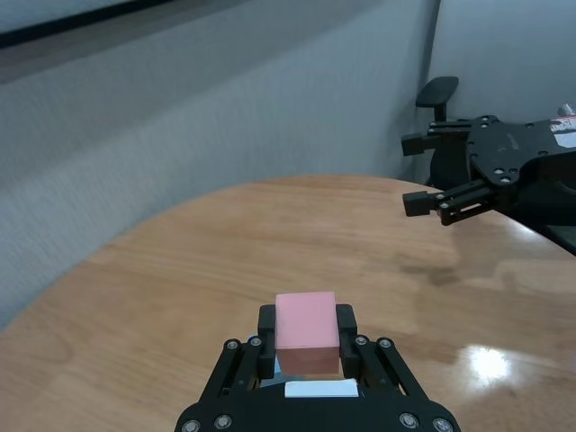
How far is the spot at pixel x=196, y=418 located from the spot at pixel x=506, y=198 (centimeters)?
Estimated: 24cm.
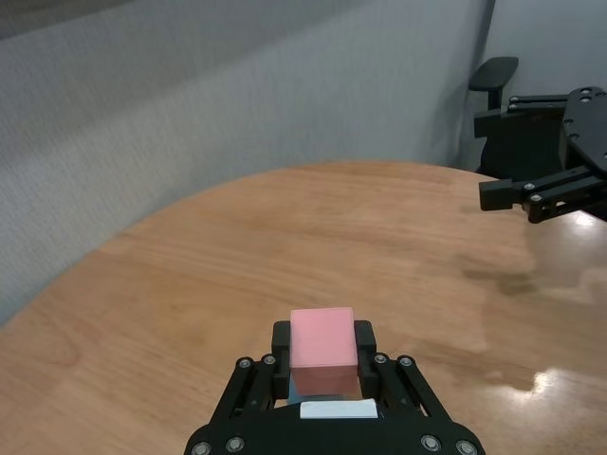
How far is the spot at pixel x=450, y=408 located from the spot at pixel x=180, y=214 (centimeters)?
Estimated: 34cm.
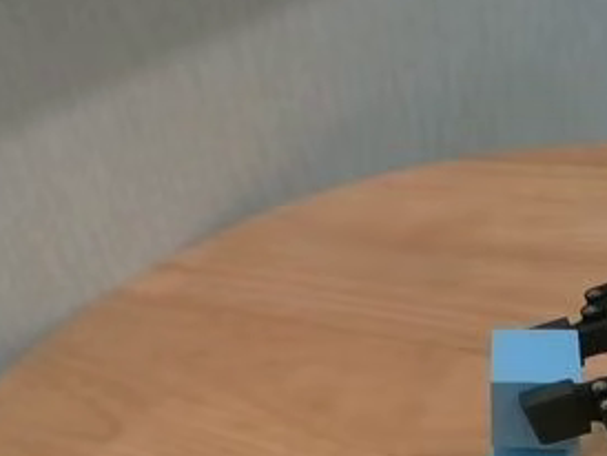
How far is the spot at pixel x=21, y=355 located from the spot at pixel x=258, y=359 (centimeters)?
Estimated: 16cm.
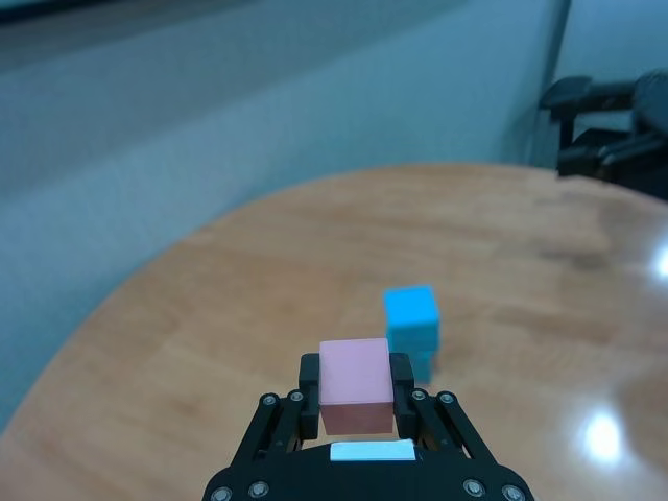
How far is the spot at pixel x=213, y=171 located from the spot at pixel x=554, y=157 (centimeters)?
Estimated: 120cm.
